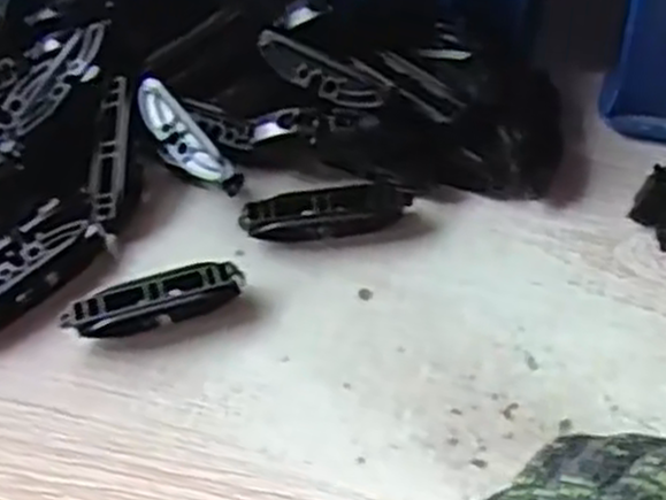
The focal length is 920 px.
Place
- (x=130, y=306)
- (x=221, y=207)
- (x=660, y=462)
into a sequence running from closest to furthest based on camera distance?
(x=660, y=462)
(x=130, y=306)
(x=221, y=207)

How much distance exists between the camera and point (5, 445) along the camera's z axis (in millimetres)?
401

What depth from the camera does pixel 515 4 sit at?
45.7cm

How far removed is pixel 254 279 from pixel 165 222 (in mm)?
59

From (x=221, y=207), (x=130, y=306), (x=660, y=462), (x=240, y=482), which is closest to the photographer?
(x=660, y=462)

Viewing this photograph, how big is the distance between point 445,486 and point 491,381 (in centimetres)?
5.3

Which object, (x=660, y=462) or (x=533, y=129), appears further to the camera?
(x=533, y=129)

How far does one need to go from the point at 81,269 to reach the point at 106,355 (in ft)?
0.17

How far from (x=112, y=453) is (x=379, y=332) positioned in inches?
5.09

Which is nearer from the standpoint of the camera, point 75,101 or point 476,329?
point 476,329

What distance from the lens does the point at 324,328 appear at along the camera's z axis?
0.42 m

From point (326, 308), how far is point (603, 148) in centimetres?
17.0

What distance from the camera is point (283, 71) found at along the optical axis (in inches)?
18.44

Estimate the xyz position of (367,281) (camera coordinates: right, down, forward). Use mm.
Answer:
(16, 15, 436)

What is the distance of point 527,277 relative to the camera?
42.8cm

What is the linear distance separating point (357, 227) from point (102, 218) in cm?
12.6

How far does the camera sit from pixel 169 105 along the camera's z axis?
46.7cm

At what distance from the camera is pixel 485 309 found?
420 mm

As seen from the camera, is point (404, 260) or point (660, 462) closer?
point (660, 462)

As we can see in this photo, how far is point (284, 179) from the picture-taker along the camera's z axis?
476 millimetres

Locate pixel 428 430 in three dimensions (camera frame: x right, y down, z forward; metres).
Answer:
(0.041, 0.077, 0.386)

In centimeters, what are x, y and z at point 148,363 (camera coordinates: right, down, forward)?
(-8.4, 5.2, 41.9)

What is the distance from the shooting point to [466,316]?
419mm
